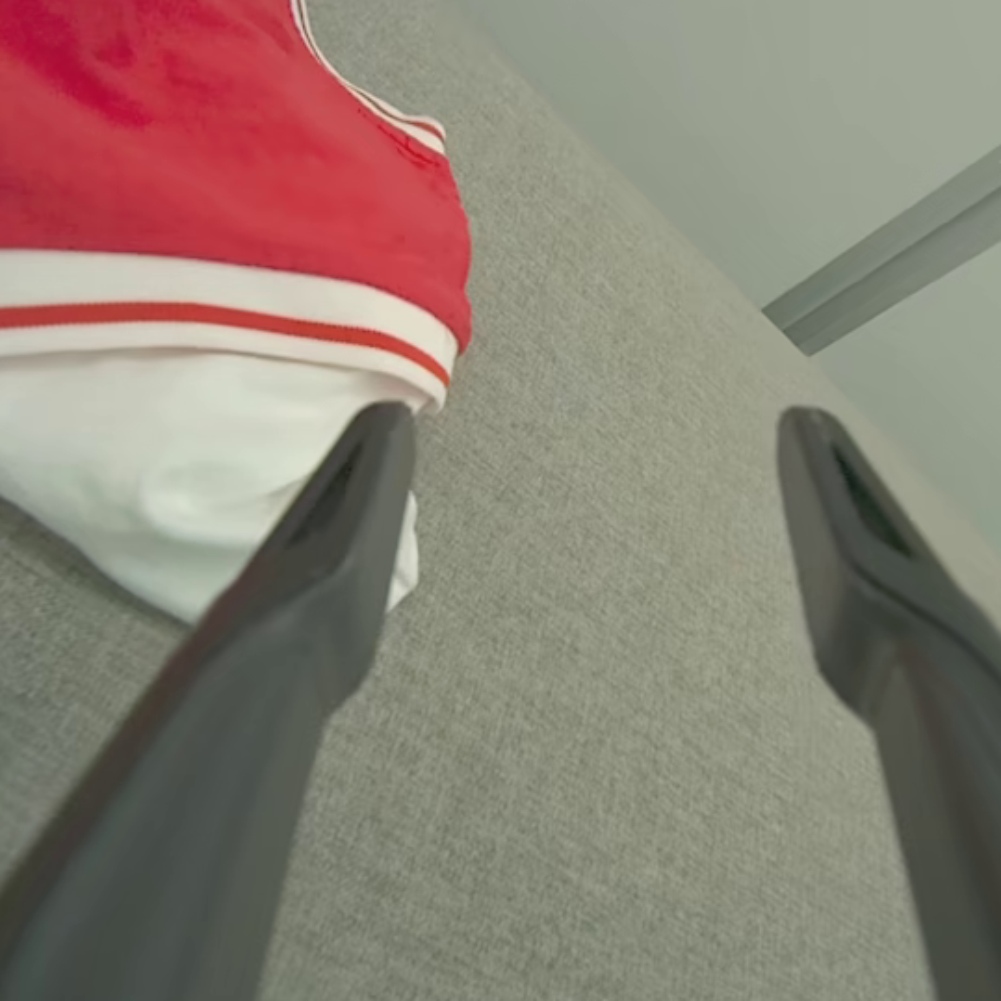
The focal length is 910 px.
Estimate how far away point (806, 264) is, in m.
0.77
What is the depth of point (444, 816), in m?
0.18
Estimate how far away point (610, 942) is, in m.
0.20
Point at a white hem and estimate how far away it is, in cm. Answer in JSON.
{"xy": [166, 474], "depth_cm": 14.9}
